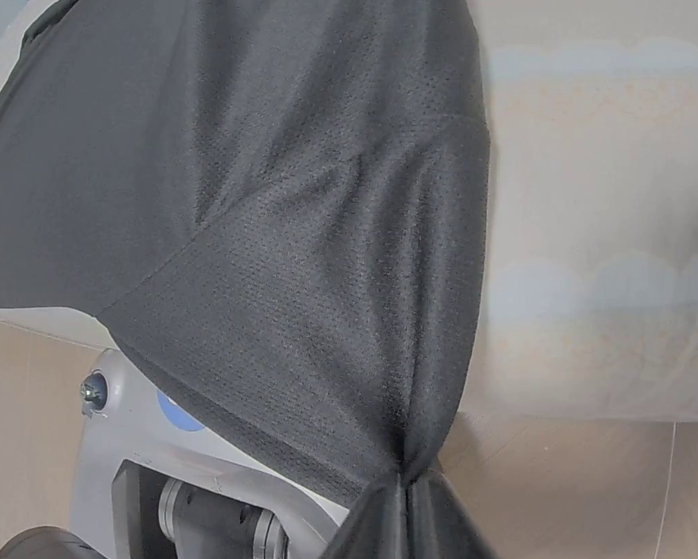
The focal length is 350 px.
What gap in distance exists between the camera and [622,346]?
0.265ft

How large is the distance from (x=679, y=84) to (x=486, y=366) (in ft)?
0.375

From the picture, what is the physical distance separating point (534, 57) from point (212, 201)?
0.435 ft

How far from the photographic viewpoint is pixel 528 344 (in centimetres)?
9.1

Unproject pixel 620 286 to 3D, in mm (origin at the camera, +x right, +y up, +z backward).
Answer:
(73, -1, -78)

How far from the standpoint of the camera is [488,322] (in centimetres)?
9.5

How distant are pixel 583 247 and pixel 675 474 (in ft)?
1.877

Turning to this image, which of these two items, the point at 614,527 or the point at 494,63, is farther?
the point at 614,527

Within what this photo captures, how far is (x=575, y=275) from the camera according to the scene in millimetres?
83

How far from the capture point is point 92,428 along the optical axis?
0.356 metres

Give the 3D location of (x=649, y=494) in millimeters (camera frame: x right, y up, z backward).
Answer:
(430, -317, -353)

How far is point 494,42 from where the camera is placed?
104 millimetres

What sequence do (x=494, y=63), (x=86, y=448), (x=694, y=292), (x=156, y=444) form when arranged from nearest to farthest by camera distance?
(x=694, y=292)
(x=494, y=63)
(x=156, y=444)
(x=86, y=448)

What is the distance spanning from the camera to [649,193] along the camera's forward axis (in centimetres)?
7.7

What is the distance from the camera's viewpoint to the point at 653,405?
0.087 m

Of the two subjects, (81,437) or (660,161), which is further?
(81,437)

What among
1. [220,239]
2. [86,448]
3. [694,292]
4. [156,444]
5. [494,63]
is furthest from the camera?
[86,448]

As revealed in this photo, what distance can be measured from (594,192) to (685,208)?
1.11 inches

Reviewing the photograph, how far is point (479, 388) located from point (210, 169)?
0.134m

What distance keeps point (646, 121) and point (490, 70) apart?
53 mm

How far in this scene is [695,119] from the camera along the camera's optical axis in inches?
2.89

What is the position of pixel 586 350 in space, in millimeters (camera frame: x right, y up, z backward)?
(67, -20, -86)

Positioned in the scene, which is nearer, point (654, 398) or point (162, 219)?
point (654, 398)
